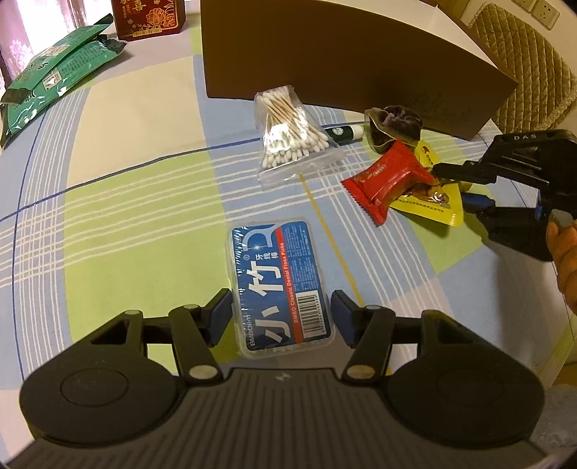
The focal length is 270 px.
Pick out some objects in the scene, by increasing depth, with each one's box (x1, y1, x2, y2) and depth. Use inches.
1. brown cardboard box: [201, 0, 517, 139]; 7.6 in
2. yellow snack packet: [390, 140, 464, 227]; 7.7 in
3. red snack packet: [342, 140, 438, 226]; 8.1 in

